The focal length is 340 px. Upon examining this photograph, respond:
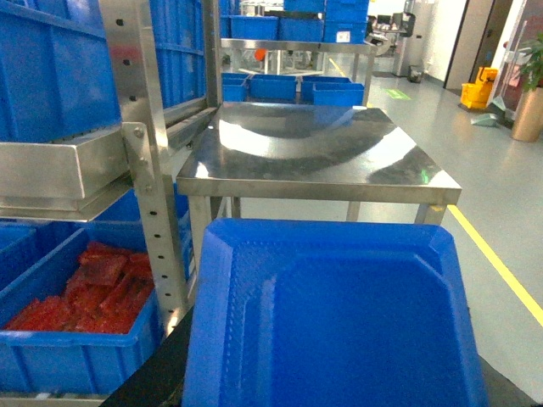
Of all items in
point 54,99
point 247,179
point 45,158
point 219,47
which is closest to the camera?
point 45,158

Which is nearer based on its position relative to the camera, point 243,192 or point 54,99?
point 54,99

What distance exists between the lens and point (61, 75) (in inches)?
20.24

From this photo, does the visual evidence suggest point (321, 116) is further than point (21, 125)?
Yes

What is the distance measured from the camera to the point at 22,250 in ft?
3.289

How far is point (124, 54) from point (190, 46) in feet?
2.057

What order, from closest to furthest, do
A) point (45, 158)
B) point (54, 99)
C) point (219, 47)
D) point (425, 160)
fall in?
point (45, 158)
point (54, 99)
point (425, 160)
point (219, 47)

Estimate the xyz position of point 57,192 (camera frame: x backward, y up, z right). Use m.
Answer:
(-0.422, 0.025, -0.275)

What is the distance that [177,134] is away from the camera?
71.0 centimetres

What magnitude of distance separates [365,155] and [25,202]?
656mm

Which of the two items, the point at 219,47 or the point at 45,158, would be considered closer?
the point at 45,158

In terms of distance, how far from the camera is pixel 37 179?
41.8cm

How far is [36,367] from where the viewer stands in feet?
2.261

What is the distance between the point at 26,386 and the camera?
0.705 meters

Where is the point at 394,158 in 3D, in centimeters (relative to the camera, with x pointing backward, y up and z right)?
(-79.1, 12.4, 26.7)

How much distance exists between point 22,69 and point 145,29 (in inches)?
6.51

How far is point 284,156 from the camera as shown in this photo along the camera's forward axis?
0.784 metres

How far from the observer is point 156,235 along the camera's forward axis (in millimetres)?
631

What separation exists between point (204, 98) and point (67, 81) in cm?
64.3

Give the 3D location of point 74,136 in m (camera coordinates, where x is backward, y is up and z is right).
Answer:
(-0.552, 0.125, -0.332)

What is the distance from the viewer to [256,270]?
0.070 m

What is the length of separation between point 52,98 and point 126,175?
15.0 cm

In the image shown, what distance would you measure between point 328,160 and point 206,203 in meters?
0.286
